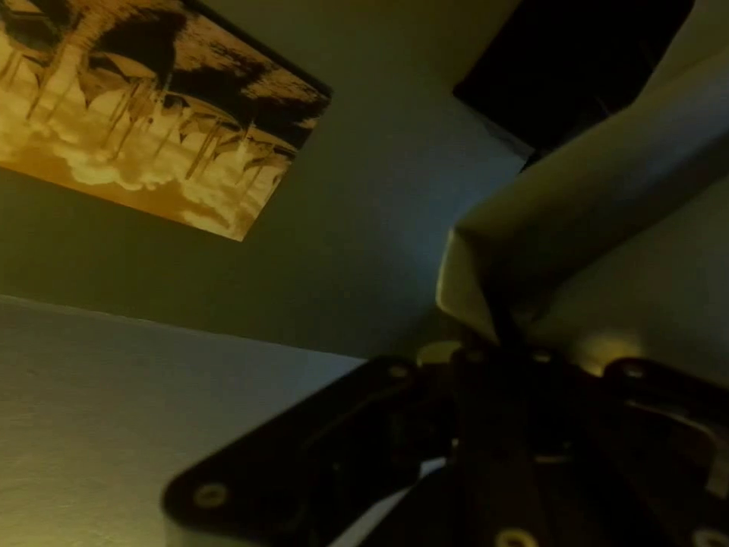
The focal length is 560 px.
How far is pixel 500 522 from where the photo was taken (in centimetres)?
7.1

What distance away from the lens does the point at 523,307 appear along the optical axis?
0.530 feet

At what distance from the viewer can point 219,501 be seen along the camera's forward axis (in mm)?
84

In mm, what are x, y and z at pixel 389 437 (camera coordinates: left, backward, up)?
(-6, -122, -36)

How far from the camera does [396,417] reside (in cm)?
11.8

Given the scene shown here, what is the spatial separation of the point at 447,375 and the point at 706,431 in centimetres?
5.1

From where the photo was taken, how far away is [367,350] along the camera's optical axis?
278.5cm

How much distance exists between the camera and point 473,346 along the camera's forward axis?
0.133 m

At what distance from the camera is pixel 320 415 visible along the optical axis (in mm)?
105

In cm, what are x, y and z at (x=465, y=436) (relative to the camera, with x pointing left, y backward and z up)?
(-1.7, -9.2, -2.7)

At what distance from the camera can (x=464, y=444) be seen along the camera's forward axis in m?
0.090

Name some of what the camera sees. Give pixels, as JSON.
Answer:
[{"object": "pale cloth", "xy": [650, 175]}]
